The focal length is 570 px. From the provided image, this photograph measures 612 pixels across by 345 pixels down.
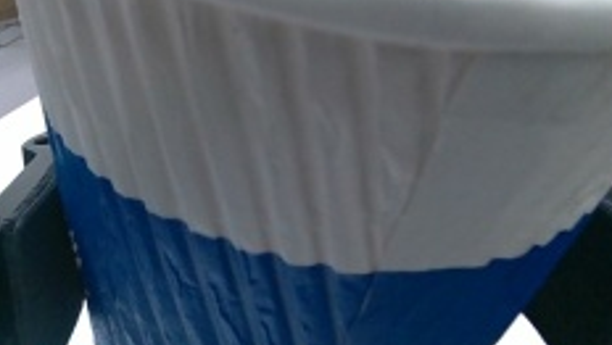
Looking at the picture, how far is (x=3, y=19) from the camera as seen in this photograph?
2.39 metres

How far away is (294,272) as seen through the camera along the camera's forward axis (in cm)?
5.8

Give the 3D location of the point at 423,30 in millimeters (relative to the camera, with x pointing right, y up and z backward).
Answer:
(8, 10, -41)

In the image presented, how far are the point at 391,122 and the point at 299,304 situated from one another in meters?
0.02

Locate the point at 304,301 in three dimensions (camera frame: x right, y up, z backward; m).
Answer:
(0.000, -0.013, -0.060)

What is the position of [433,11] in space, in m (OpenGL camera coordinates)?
(0.009, 0.011, -0.040)

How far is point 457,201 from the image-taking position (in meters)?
0.05

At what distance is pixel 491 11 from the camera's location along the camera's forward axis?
0.04 m

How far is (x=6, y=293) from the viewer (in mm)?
71

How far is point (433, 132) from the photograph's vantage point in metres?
0.05

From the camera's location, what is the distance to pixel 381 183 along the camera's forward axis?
2.00 inches

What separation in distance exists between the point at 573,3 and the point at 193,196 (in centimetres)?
3.5

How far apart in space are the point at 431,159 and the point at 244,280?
0.02 meters

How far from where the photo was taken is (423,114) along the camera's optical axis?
0.05 m

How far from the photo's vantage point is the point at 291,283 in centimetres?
5.9
